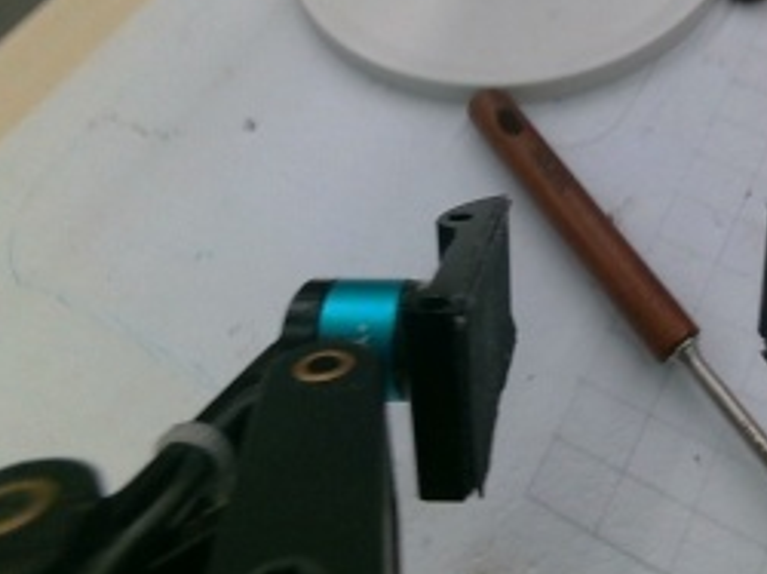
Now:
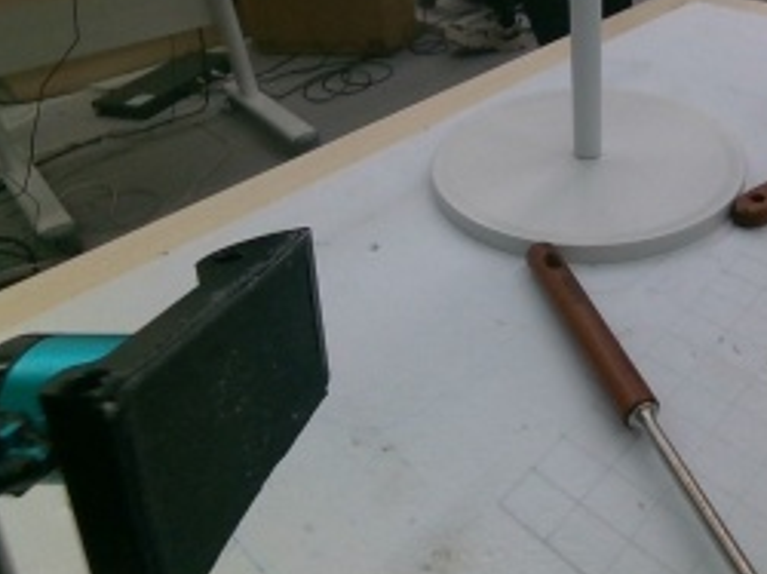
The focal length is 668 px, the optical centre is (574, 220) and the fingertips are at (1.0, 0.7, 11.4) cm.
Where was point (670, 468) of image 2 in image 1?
[724, 411]
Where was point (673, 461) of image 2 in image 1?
[728, 404]
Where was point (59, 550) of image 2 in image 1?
out of view
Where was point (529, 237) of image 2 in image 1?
[465, 80]
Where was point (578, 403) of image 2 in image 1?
[589, 328]
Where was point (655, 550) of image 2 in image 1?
[725, 516]
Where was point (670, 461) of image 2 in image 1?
[724, 404]
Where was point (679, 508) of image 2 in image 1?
[741, 454]
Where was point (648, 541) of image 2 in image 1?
[715, 506]
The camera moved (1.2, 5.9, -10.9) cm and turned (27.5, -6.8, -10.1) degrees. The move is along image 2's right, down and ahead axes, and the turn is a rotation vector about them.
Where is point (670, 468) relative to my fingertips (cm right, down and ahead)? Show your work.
Match in image 1: (724, 411)
Lens distortion: small
Corrected for the turn = (724, 411) rotated by (-27.5, 6.8, 10.1) degrees = (793, 917)
Shift in y = 917 - 468 = 449 px
Pixels from centre = 917 - 220 = 697 px
Depth = (focal length * move down - pixels from centre * move ahead) / shift = (668 * 5.9 - 697 * (-10.9)) / 449 = (3941.2 - (-7597.3)) / 449 = 11538.5 / 449 = 25.7 cm
Right of the camera = (x - centre x) * depth / focal length = (670 - 574) * 25.7 / 668 = 3.7 cm
Down from the camera = (y - centre y) * depth / focal length = (468 - 220) * 25.7 / 668 = 9.5 cm
Offset = (right, down, depth) - fingertips = (3.7, 9.5, 25.7) - (1.0, 0.7, 11.4) = (2.7, 8.8, 14.3) cm
Would closing now pinch that exact spot? no
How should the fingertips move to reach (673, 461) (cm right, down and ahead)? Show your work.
Match in image 1: (728, 404)
Lens distortion: small
Corrected for the turn = (728, 404) rotated by (-27.5, 6.8, 10.1) degrees = (799, 906)
Shift in y = 906 - 461 = 445 px
Pixels from centre = 906 - 220 = 686 px
Depth = (focal length * move down - pixels from centre * move ahead) / shift = (668 * 5.9 - 686 * (-10.9)) / 445 = (3941.2 - (-7477.4)) / 445 = 11418.6 / 445 = 25.7 cm
Right of the camera = (x - centre x) * depth / focal length = (673 - 574) * 25.7 / 668 = 3.8 cm
Down from the camera = (y - centre y) * depth / focal length = (461 - 220) * 25.7 / 668 = 9.3 cm
Offset = (right, down, depth) - fingertips = (3.8, 9.3, 25.7) - (1.0, 0.7, 11.4) = (2.8, 8.6, 14.3) cm
Would closing now pinch that exact spot? no
